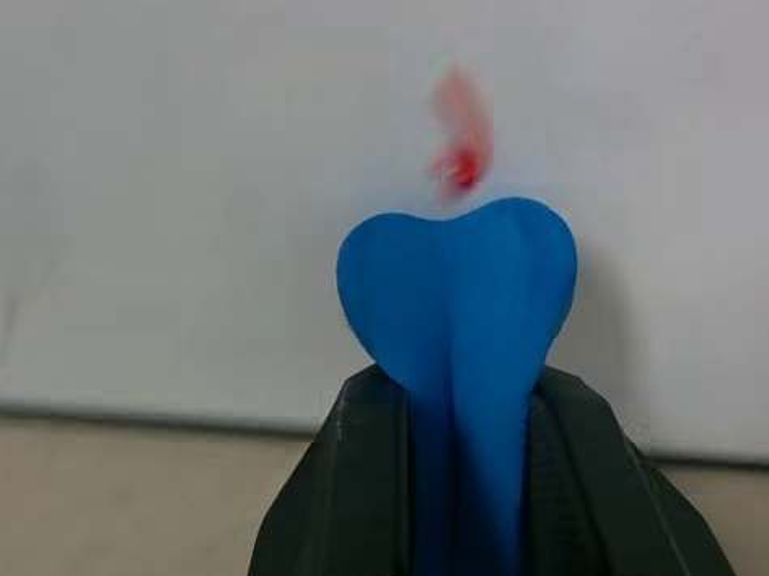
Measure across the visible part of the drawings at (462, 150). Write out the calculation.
True size ≈ 2.0 cm
Endpoints: (462, 70), (462, 196)
Size in the image = 196 - 70 = 126 px
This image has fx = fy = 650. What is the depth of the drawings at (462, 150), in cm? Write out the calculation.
Depth = focal length * true size / size in the image = 650 * 2.0 / 126 = 10.3 cm
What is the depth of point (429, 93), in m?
0.10
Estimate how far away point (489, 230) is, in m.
0.09
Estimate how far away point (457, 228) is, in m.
0.09
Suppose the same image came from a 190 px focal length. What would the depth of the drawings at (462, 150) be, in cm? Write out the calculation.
Depth = focal length * true size / size in the image = 190 * 2.0 / 126 = 3.0 cm
